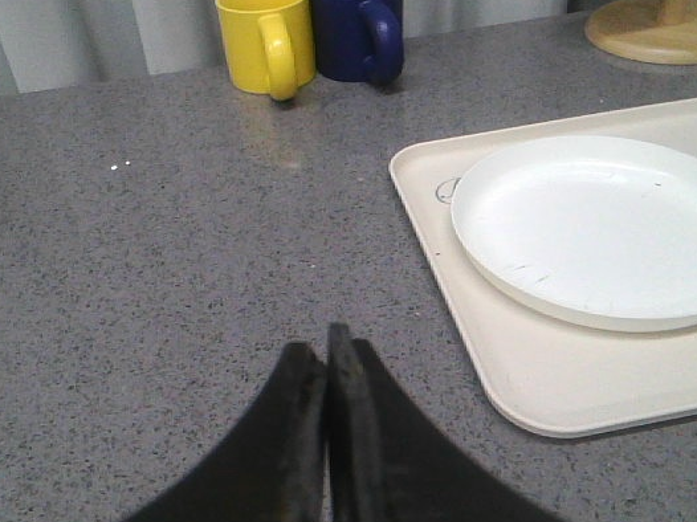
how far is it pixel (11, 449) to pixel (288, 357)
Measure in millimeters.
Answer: 277
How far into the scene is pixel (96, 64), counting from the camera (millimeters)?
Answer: 681
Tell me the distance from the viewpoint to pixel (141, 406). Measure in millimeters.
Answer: 342
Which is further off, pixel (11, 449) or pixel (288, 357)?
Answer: pixel (11, 449)
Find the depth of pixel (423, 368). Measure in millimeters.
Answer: 350
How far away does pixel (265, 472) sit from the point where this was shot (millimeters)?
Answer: 76
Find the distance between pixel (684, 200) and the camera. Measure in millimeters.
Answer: 437
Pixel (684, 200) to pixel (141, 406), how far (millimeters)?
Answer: 361
